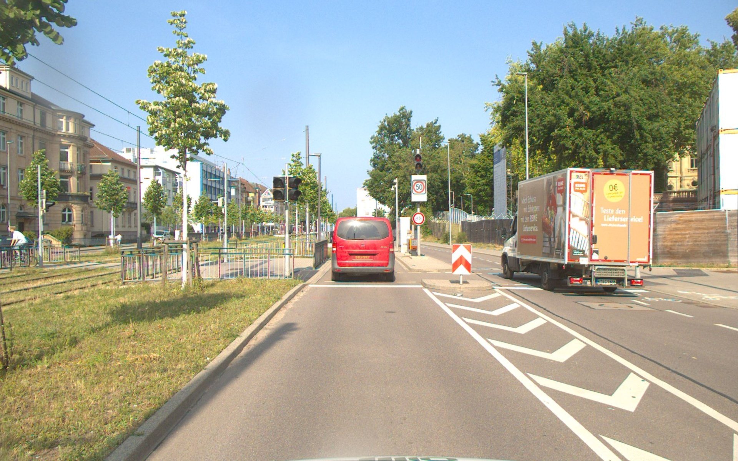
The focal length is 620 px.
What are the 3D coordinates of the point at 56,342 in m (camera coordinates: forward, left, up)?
(8.07, 4.14, -1.43)

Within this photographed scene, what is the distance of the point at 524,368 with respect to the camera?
6.87 metres

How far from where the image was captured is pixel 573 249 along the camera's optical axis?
48.8 feet

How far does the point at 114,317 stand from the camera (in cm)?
1028

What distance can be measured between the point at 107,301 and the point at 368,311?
638 cm

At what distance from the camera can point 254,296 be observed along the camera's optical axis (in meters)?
12.8

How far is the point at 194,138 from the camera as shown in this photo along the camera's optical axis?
1510 cm

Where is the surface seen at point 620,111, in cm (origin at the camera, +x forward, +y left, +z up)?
(4183, -1657, 738)

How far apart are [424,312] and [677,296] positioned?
7.69 metres

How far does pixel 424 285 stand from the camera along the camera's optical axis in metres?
17.1

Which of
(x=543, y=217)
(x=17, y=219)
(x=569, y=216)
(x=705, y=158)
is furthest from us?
(x=17, y=219)

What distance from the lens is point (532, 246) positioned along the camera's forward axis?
17680 millimetres

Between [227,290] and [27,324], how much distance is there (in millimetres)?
5285

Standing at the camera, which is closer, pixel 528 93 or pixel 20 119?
pixel 528 93

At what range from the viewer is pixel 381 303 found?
42.5 feet

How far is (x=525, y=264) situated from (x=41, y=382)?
15407mm

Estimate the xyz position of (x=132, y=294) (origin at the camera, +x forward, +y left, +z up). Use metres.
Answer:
(15.48, 6.05, -1.60)

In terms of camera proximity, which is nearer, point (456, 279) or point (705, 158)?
point (456, 279)

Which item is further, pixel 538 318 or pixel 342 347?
pixel 538 318

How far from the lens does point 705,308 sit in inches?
517

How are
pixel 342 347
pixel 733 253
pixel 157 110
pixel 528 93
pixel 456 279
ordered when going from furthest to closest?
pixel 528 93 → pixel 733 253 → pixel 456 279 → pixel 157 110 → pixel 342 347

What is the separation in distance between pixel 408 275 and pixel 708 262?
1239 centimetres

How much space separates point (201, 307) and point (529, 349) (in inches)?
237
